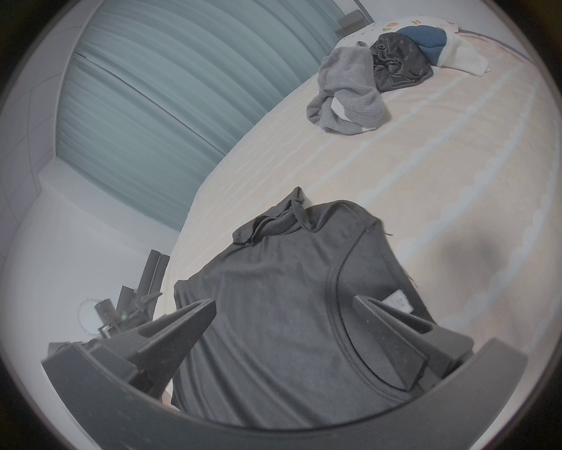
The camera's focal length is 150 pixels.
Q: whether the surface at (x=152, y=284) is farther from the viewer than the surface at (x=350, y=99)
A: Yep.
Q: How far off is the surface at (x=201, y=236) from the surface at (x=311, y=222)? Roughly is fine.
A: 47 centimetres.
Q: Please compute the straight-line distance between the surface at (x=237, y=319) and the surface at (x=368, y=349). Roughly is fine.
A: 19 centimetres.
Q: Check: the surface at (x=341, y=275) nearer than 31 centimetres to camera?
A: Yep.
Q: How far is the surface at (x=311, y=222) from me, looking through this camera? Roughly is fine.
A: 20 centimetres.
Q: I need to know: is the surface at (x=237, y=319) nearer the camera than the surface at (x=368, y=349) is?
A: Nope.
